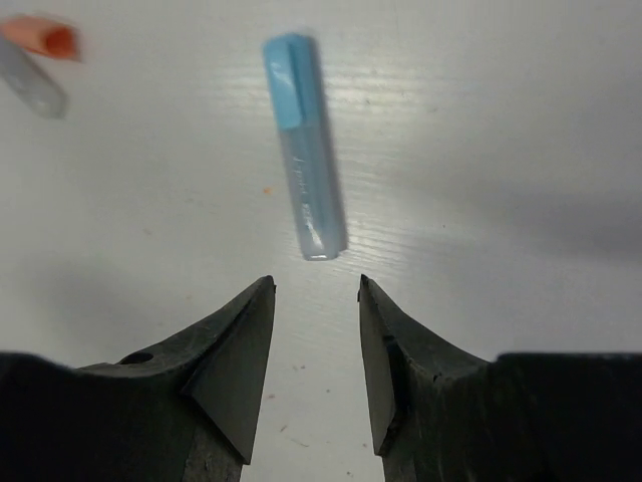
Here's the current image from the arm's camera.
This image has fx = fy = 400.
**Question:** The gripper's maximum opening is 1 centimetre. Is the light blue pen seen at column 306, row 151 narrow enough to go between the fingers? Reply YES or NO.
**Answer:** NO

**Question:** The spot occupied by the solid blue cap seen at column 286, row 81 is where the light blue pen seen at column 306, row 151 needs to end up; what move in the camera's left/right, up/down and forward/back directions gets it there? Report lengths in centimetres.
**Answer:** 0.9 centimetres to the left, 3.2 centimetres up, 1.0 centimetres back

